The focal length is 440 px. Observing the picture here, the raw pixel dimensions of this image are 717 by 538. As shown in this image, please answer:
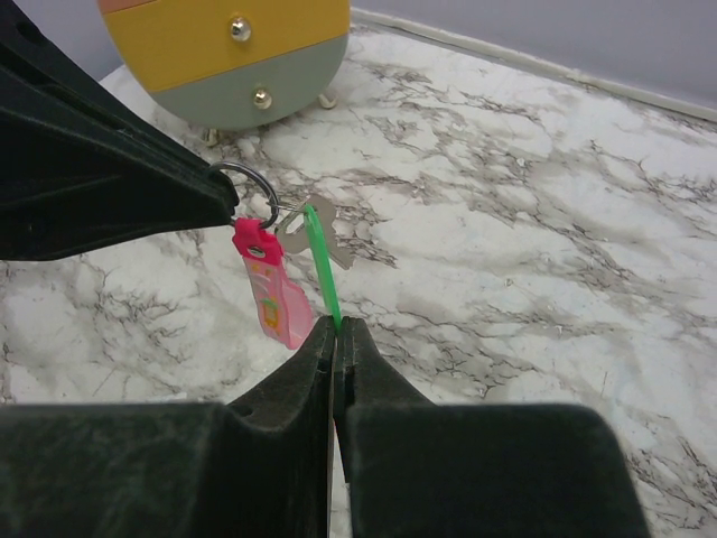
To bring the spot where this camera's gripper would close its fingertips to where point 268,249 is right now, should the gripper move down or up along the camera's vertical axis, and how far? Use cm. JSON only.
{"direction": "up", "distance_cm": 2.7}

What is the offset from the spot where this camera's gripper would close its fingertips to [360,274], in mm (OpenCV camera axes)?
(6, -15, 271)

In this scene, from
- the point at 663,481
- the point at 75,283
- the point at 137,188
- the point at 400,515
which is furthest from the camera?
the point at 75,283

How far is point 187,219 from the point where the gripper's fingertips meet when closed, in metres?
0.067

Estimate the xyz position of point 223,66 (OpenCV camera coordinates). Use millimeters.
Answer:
(-140, -208, 446)

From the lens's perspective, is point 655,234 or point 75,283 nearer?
point 655,234

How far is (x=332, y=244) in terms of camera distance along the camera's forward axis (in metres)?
0.430

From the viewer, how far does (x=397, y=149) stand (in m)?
0.502

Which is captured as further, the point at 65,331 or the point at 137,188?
the point at 65,331

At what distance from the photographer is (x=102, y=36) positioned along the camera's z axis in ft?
2.150

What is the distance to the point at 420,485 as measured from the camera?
0.032m

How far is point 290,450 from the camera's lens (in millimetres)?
47

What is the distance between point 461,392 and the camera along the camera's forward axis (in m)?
0.352

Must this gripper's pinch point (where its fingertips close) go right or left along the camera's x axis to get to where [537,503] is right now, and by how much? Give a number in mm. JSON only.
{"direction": "right", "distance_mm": 19}

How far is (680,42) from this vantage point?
469 mm

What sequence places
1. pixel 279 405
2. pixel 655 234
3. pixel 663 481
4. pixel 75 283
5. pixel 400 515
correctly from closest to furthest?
pixel 400 515
pixel 279 405
pixel 663 481
pixel 655 234
pixel 75 283

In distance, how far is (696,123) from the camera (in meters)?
0.477

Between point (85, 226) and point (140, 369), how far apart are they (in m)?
0.274

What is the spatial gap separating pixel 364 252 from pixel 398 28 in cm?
38.9

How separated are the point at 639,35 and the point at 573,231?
259 millimetres

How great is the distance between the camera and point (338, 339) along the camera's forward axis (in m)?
0.123

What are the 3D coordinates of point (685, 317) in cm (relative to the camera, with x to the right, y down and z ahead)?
(27.0, 3.9, 36.3)

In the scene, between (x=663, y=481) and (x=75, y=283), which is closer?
(x=663, y=481)

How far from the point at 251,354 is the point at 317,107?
0.330 meters

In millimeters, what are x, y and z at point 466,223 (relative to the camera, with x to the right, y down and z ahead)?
(105, -47, 438)

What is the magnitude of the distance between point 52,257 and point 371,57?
540mm

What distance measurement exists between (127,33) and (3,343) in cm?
31.9
